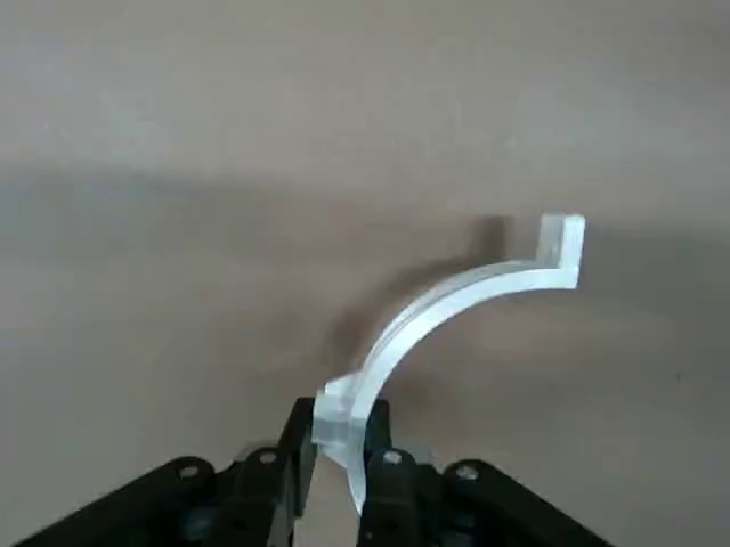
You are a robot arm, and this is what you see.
Quick check: how far is the small PVC pipe clamp @ column 457, row 305 from the point at column 310, row 162? In cm, please. Digits only.
7.4
What is the depth value of the point at column 46, row 255? In cm, please. Digits only.
16.2
How far is the point at column 310, row 162 beyond the small PVC pipe clamp @ column 457, row 305 as seen from the camera? In cm, please. Digits only.
2.6
